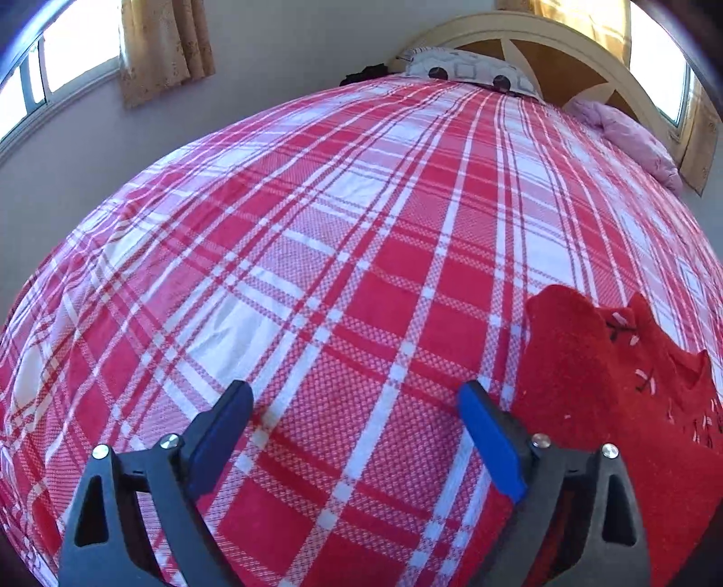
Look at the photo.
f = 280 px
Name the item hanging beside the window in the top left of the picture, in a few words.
A beige patterned curtain
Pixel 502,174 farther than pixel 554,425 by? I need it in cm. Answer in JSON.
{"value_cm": 15.0}
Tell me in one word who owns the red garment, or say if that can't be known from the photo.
Unknown
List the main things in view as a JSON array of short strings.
["bed", "plaid bedspread", "red garment", "pillow", "pink bundled fabric", "headboard", "curtains", "windows", "gripper fingers"]
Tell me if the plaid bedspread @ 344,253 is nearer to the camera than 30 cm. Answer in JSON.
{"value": true}
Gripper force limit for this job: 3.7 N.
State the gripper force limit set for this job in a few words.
3.7 N
